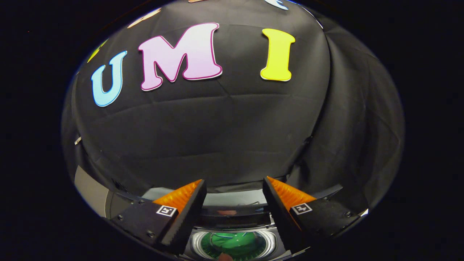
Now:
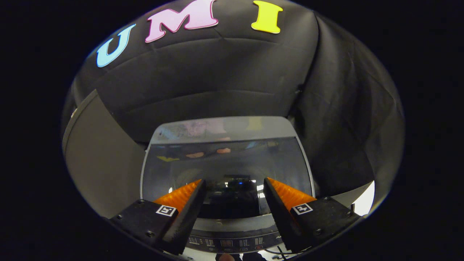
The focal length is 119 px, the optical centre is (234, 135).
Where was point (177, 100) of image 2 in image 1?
[183, 159]
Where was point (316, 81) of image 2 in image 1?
[324, 132]
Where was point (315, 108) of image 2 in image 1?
[321, 160]
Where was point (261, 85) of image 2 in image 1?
[268, 143]
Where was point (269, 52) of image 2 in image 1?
[278, 108]
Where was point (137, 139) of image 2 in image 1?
[144, 182]
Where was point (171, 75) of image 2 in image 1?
[175, 136]
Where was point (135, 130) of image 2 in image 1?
[141, 176]
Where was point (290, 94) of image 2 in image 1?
[296, 147]
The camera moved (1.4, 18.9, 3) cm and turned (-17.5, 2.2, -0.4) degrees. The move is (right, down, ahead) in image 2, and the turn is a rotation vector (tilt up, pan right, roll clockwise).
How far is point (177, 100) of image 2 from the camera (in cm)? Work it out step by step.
In image 1: (183, 159)
Lens distortion: too large to triangulate
Estimated depth ~ 59.0 cm
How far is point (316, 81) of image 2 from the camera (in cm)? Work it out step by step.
In image 1: (324, 132)
Lens distortion: too large to triangulate
Estimated depth ~ 50.9 cm
